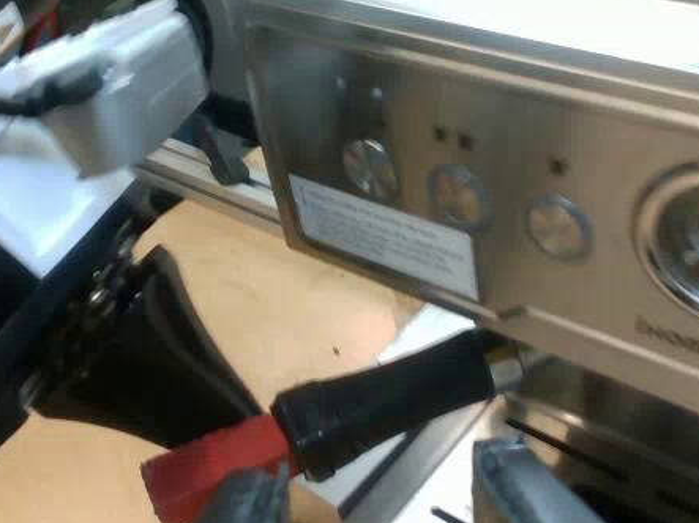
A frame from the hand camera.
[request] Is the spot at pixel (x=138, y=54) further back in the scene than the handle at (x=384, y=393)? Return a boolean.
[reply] False
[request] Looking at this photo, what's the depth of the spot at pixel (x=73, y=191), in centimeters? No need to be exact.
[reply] The range from the camera to the spot at pixel (x=73, y=191) is 31 centimeters.
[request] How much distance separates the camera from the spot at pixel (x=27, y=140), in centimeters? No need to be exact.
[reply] The distance between the lens and the spot at pixel (x=27, y=140) is 31 centimeters.
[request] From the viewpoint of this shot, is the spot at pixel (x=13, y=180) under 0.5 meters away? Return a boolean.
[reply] True
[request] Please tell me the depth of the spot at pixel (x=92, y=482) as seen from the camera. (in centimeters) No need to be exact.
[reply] From the viewpoint of this photo, the spot at pixel (x=92, y=482) is 57 centimeters away.
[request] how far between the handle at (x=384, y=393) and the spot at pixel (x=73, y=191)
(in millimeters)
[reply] Straight-line distance, the handle at (x=384, y=393) to the spot at pixel (x=73, y=191): 125 millimeters.
